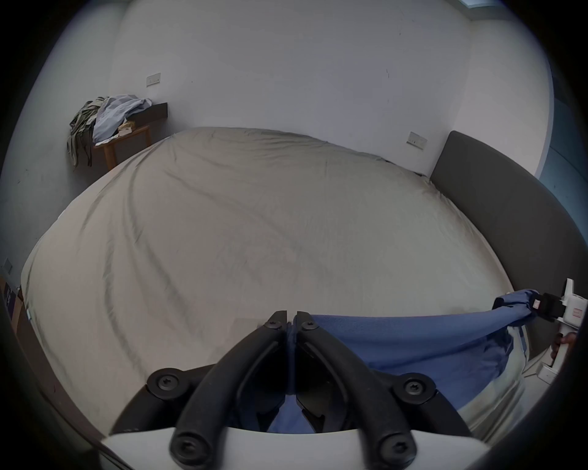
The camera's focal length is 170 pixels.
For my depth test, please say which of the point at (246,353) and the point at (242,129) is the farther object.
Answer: the point at (242,129)
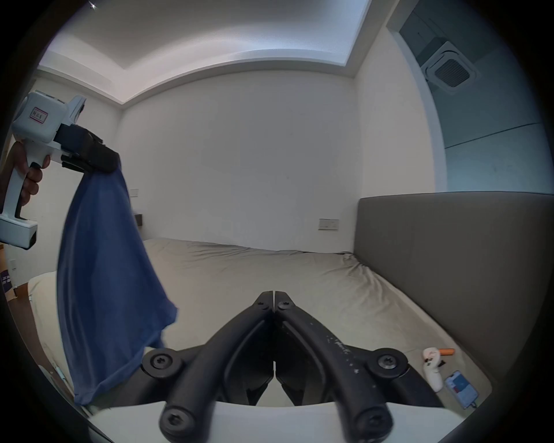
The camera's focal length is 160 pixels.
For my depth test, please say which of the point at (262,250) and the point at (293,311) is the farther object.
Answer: the point at (262,250)
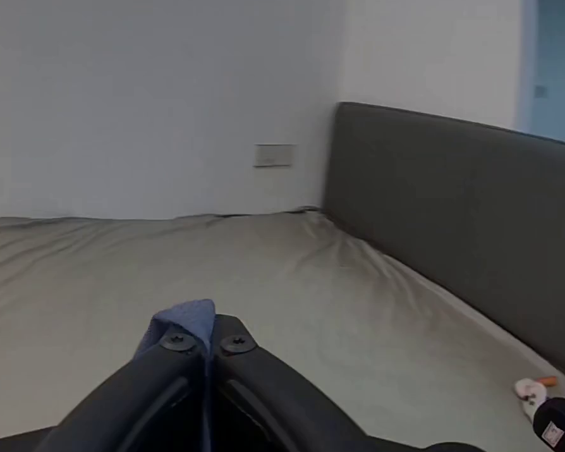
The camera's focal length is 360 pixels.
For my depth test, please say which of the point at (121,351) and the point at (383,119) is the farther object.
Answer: the point at (383,119)
